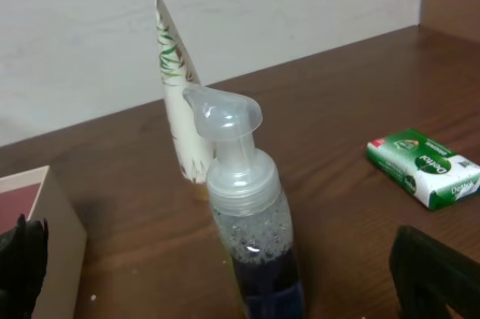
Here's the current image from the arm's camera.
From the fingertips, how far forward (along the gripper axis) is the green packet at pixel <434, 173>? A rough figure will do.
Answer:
18 cm
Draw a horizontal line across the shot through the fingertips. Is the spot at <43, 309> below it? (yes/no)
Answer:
Yes
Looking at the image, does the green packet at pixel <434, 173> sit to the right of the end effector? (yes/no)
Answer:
Yes
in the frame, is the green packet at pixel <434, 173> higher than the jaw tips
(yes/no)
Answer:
Yes
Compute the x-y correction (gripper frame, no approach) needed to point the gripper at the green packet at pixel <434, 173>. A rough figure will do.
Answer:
Right: 19 cm / down: 9 cm
